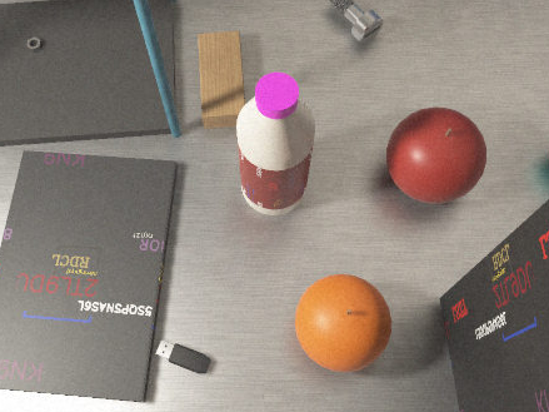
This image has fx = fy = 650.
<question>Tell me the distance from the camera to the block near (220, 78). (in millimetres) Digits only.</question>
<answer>613</answer>
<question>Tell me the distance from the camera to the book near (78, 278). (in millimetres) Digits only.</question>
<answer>555</answer>
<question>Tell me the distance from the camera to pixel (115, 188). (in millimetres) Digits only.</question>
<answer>585</answer>
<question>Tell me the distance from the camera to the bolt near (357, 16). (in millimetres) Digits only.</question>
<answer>642</answer>
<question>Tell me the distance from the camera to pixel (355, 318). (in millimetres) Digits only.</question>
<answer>490</answer>
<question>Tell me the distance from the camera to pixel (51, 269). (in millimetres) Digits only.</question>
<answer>557</answer>
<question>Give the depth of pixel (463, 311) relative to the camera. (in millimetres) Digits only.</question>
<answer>505</answer>
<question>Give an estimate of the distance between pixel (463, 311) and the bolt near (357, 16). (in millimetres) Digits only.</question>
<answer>305</answer>
